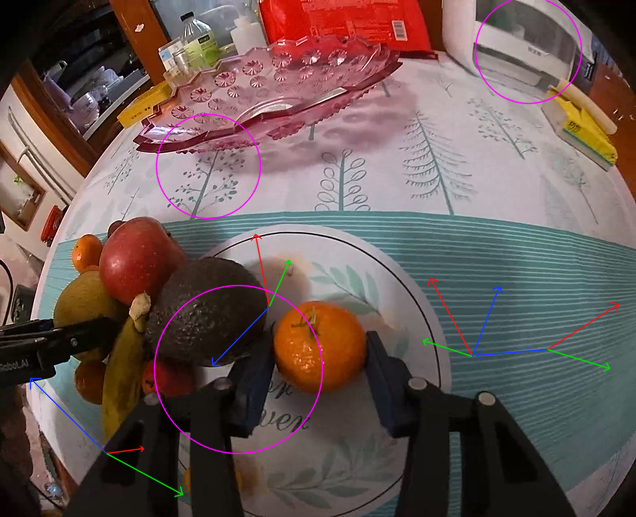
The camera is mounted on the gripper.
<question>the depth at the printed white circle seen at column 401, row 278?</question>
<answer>~140 mm</answer>
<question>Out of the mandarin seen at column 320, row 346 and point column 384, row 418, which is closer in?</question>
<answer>Point column 384, row 418</answer>
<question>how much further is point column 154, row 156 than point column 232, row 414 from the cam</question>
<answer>~196 mm</answer>
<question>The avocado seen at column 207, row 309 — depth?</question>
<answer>~94 mm</answer>
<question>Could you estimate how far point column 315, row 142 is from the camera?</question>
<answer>~202 mm</answer>
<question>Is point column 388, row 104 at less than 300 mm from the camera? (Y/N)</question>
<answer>Y</answer>
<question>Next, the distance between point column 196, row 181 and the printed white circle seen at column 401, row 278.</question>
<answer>~210 mm</answer>
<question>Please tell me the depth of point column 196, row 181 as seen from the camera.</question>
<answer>~210 mm</answer>
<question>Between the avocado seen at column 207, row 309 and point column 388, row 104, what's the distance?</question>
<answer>~271 mm</answer>
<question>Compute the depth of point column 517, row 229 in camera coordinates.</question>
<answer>~138 mm</answer>
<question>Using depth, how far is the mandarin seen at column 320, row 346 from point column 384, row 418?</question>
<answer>~39 mm</answer>
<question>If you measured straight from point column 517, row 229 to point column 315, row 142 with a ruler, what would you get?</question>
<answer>~191 mm</answer>
